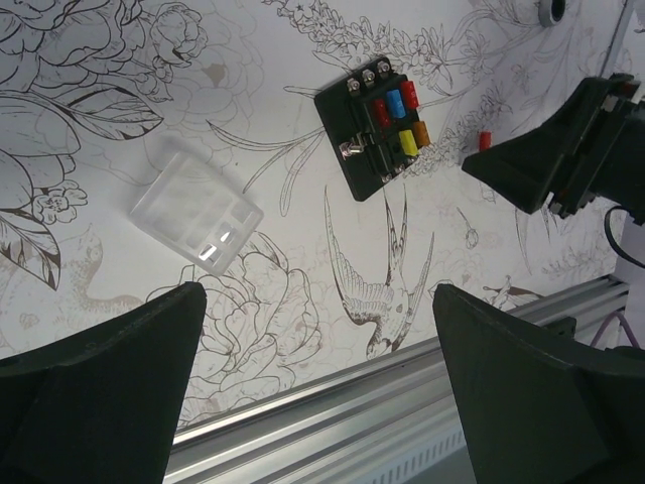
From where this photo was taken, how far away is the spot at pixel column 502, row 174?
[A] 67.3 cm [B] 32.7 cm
B
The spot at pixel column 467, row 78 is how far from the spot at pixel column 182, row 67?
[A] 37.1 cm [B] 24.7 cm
B
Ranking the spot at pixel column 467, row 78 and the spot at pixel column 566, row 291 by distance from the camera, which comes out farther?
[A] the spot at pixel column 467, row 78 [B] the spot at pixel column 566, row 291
B
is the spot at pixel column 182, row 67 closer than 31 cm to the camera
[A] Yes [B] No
A
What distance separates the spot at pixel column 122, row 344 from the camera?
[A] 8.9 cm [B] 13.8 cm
A
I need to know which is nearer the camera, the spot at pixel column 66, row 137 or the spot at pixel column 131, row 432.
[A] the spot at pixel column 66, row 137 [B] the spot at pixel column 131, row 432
B
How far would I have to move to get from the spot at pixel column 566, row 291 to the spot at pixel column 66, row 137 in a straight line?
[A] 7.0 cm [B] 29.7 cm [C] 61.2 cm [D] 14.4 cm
C
